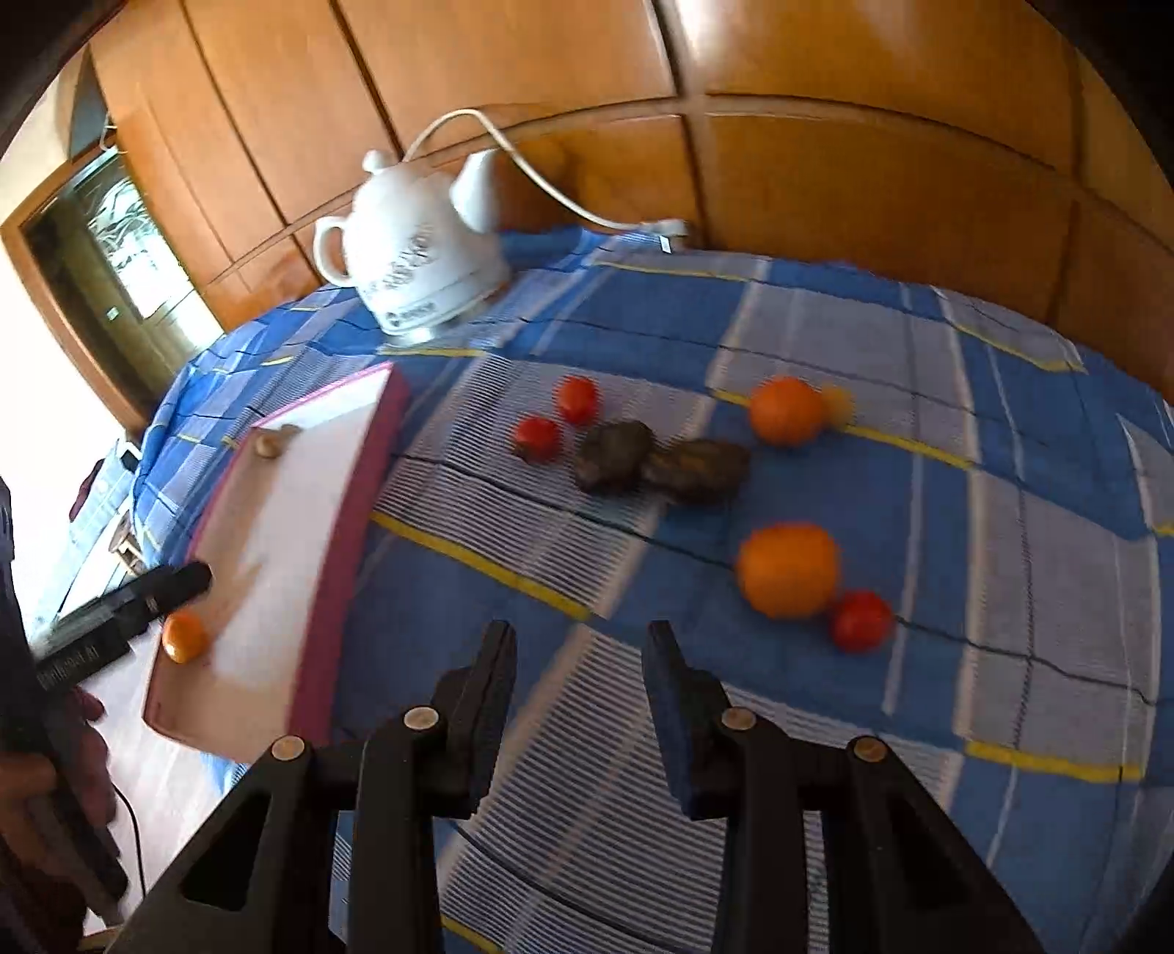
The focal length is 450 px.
Operator: Quick check: the small red fruit at <536, 435> wider than 1.3 centimetres?
Robot: yes
Operator: For this image, determine the depth of the tomato at <862, 617>.
Robot: 14.6 centimetres
Operator: Who's closer to the camera, the orange at <789, 564> or the small red fruit at <536, 435>?
Robot: the orange
